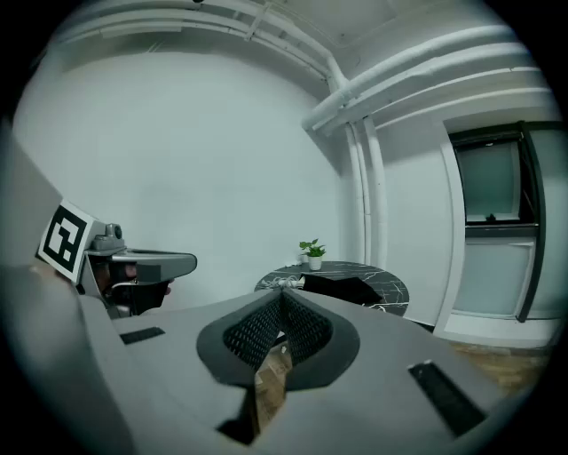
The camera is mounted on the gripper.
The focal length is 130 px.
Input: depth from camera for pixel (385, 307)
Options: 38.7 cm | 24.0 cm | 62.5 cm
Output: 38.7 cm
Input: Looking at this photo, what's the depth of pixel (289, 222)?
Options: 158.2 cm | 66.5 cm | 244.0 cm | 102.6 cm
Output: 102.6 cm
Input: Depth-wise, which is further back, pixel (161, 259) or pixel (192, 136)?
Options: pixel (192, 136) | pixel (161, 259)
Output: pixel (192, 136)
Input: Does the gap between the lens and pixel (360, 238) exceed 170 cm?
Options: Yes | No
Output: No
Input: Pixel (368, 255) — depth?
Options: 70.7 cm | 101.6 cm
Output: 101.6 cm
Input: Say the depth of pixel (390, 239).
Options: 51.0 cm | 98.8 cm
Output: 98.8 cm
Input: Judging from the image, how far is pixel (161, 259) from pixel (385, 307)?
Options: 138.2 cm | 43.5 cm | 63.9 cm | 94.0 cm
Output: 63.9 cm
